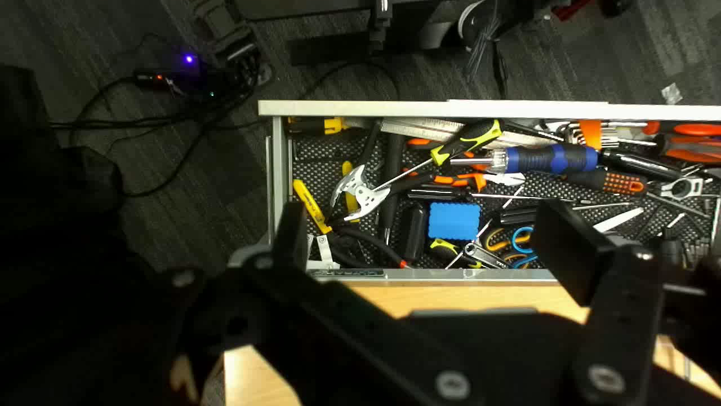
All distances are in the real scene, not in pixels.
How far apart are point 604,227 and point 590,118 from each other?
0.166 metres

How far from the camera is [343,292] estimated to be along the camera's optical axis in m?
0.091

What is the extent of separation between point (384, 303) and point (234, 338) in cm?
5.0

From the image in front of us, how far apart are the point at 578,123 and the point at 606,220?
15.2 cm

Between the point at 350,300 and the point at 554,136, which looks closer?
the point at 350,300

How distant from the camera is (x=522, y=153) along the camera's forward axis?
1.815 feet

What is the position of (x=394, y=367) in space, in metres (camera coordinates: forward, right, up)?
(0.074, 0.006, -0.029)

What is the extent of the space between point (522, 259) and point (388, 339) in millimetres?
584

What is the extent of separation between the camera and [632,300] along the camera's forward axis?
8.5 centimetres

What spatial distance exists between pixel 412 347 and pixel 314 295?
2.9 cm

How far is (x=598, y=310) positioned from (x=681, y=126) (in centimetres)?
63.0

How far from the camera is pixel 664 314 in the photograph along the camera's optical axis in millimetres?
120

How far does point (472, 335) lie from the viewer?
0.070 metres

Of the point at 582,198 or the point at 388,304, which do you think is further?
the point at 582,198

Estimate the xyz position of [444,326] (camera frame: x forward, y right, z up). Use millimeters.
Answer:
(72, 15, -21)

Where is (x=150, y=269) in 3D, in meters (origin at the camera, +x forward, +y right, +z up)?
(1.402, -0.715, -0.219)

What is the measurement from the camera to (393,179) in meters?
0.563

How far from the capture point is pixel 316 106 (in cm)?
52.5

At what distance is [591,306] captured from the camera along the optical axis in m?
0.079

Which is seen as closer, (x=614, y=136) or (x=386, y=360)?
(x=386, y=360)

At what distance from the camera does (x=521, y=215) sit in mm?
593
